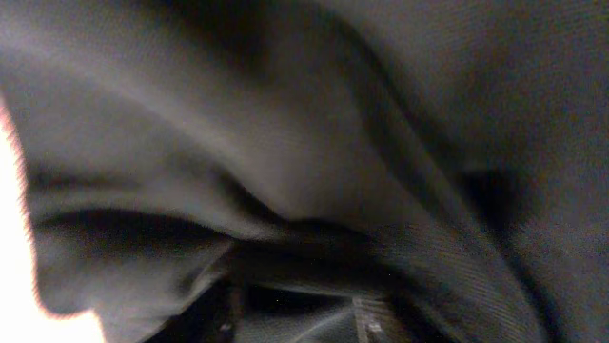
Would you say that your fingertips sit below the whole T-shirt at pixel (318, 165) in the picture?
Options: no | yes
yes
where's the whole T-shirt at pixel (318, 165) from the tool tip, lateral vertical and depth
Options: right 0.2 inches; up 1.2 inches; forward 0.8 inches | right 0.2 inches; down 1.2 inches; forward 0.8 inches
right 0.2 inches; up 1.2 inches; forward 0.8 inches
